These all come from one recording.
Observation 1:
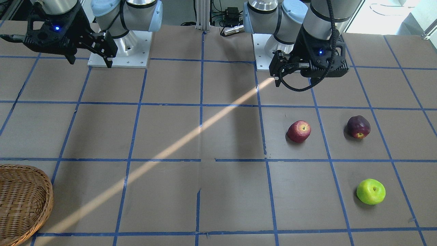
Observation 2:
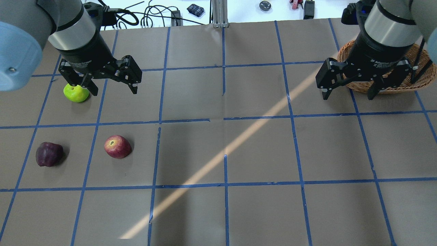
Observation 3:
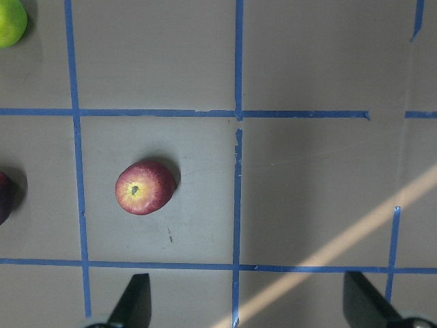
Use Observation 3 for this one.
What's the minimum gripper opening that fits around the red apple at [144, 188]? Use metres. The red apple at [144, 188] is roughly 0.081 m across.
